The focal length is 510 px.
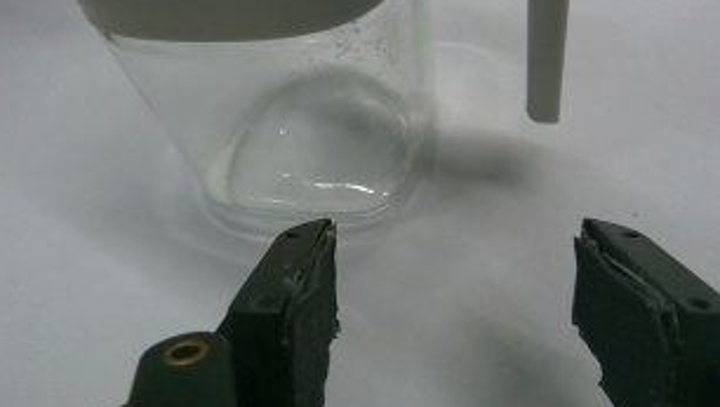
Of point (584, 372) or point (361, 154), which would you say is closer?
point (584, 372)

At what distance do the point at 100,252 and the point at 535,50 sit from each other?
14.3 centimetres

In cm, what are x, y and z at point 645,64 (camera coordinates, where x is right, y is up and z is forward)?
(10.4, 5.1, 17.8)

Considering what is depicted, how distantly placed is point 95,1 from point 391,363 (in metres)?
0.102

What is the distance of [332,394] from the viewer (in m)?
0.128

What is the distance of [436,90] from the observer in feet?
0.618

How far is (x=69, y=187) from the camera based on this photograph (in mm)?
191

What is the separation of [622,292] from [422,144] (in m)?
0.104

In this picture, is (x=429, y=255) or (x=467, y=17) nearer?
(x=429, y=255)

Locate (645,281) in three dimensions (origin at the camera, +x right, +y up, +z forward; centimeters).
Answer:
(4.4, -1.2, 7.4)

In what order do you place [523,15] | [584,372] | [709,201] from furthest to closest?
[523,15]
[709,201]
[584,372]

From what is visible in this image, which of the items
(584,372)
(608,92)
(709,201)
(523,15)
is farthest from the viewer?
(523,15)

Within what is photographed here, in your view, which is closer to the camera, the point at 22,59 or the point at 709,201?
the point at 709,201

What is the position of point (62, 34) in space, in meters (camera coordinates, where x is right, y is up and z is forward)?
(-0.137, 0.078, 0.255)

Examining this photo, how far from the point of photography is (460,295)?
0.136 metres

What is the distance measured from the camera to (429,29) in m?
0.212

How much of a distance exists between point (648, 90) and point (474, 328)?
10.9 centimetres

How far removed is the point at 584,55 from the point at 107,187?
17.9 cm

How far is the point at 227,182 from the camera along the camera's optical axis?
179mm

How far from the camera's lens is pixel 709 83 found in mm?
168

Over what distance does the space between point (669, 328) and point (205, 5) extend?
0.306 feet

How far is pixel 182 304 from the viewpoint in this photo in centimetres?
15.3

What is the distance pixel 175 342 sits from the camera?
0.069 m
